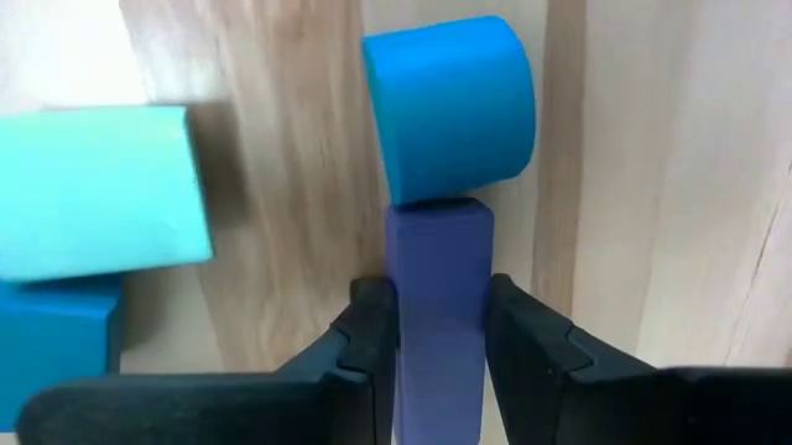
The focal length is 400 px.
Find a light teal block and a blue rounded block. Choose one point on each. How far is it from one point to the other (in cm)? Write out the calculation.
Light teal block: pixel (103, 214), depth ≈ 6.6 cm
Blue rounded block: pixel (447, 68), depth ≈ 7.2 cm
Offset across the image ≈ 6.4 cm
Depth offset = 7.2 − 6.6 = 0.6 cm
Total distance = √(offset across the image² + depth offset²) = √(6.4² + 0.6²) = 6.4 cm
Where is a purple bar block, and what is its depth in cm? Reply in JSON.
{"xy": [438, 233], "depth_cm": 8.9}
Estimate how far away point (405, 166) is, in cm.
7.6
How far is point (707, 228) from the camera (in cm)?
12.2
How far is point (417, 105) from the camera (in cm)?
7.2
